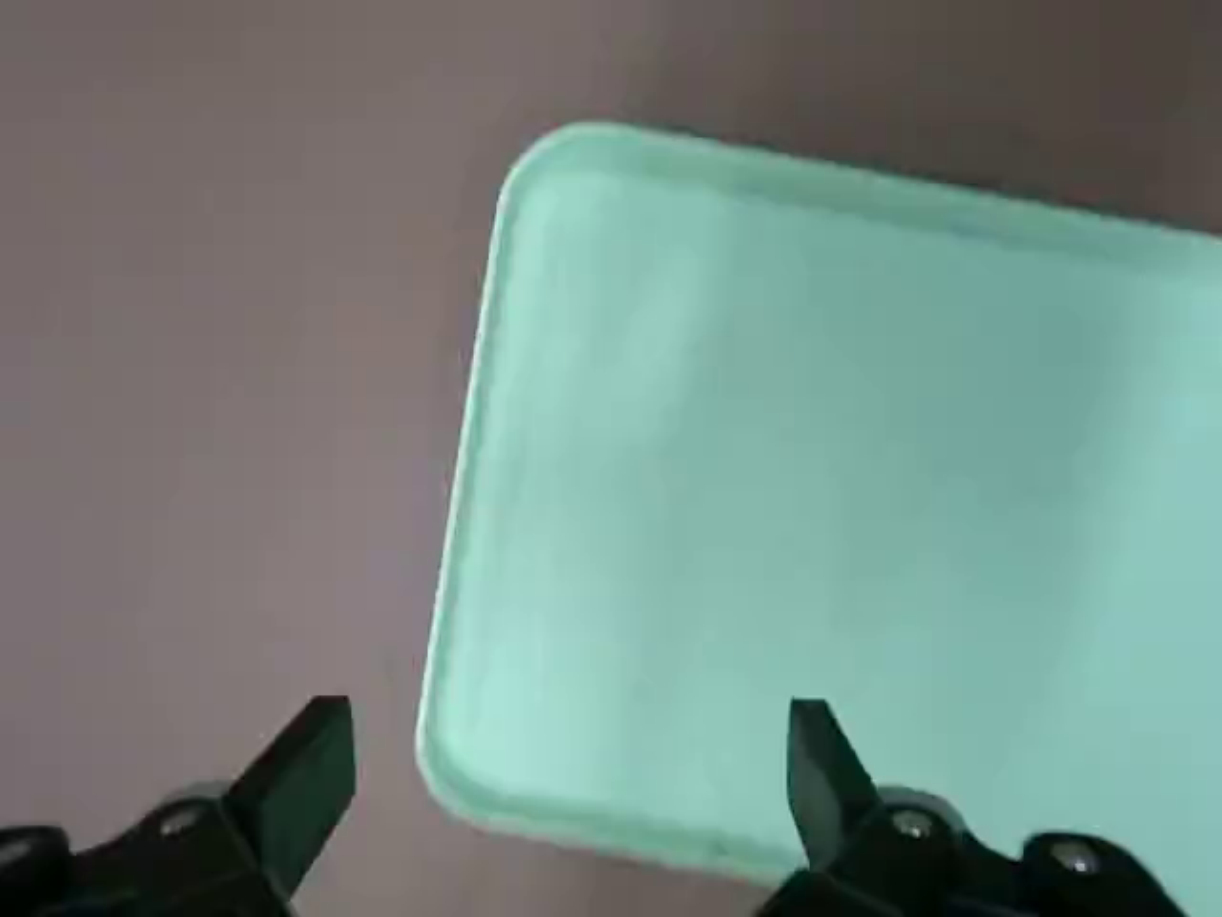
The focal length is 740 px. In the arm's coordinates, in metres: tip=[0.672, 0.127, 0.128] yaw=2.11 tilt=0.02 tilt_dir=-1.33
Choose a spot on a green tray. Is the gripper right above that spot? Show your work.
Green tray: at (863, 440)
Where the gripper would land: (605, 559)
Offset right in the image ≈ 0.097 m
Offset up in the image ≈ 0.046 m
Image right, in the arm's axes = (cos(yaw), sin(yaw)) = (cos(2.11), sin(2.11)) = (-0.513, 0.858)
Image up, in the arm's axes = (-sin(yaw), cos(yaw)) = (-0.858, -0.513)
Move = offset right × image right + offset up × image up = 0.097 × (-0.513, 0.858) + 0.046 × (-0.858, -0.513) = (-0.089, 0.060) m
Target = tip + move = (0.672, 0.127) + (-0.089, 0.060) = (0.583, 0.187) m
Distance to move = √((-0.089)² + 0.060²) = 0.107 m
Lined up (within 0.02 m)? 0.107 ≥ 0.02, so no
